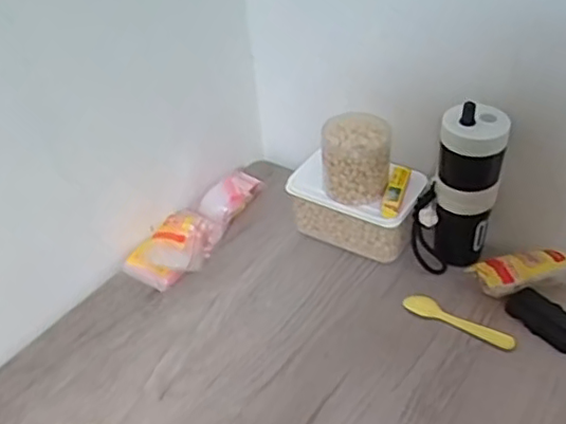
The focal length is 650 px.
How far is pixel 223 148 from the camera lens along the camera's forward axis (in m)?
1.134

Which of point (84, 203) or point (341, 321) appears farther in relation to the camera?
point (84, 203)

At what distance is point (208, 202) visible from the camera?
101.4 cm

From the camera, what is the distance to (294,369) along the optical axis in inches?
32.28

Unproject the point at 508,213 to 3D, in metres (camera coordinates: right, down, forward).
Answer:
(0.329, 0.002, 0.933)

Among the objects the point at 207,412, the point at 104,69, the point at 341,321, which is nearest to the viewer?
the point at 207,412

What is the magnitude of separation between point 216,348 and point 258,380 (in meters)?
0.078

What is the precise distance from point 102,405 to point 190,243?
0.831 ft

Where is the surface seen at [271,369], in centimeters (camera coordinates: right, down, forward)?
(-1.4, 20.0, 82.2)

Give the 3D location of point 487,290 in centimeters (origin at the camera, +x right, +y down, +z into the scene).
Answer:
(27.0, 10.4, 84.2)

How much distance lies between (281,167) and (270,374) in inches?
17.04

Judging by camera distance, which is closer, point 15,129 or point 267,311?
point 267,311

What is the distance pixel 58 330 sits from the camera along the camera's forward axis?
0.890m

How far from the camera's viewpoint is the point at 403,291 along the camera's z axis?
91.6 centimetres

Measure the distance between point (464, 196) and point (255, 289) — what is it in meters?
0.314

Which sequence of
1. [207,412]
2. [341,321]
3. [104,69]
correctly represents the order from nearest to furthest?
[207,412] < [341,321] < [104,69]

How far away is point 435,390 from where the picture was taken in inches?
30.19

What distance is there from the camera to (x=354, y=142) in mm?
867

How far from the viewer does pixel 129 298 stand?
909 millimetres

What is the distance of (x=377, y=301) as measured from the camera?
2.952 ft

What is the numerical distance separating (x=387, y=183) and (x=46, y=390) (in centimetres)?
53.0

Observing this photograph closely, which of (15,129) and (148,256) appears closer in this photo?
(148,256)

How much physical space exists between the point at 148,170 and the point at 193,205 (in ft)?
0.390
